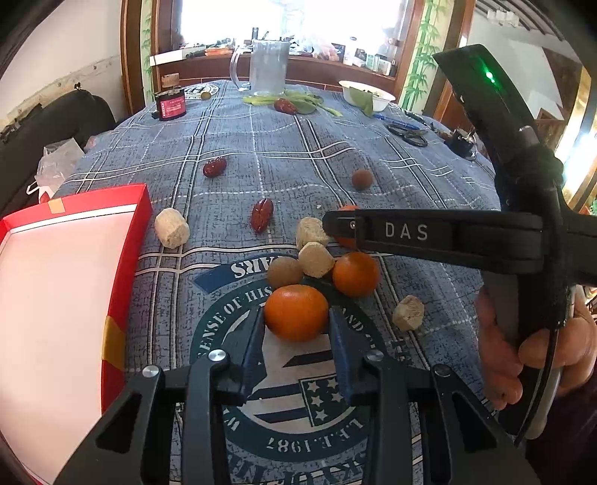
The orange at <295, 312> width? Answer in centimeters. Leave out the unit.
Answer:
3.2
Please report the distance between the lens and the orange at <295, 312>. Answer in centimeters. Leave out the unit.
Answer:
10.8
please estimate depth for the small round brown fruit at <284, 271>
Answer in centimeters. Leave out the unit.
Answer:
14.4
